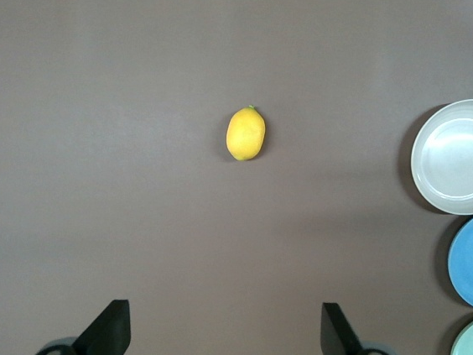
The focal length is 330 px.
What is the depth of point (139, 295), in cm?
61.9
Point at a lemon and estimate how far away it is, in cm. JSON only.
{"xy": [245, 138], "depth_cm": 52.2}
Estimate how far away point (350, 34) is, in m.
0.552
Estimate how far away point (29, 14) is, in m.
0.556
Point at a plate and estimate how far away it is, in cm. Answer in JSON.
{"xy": [463, 146], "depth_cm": 56.3}
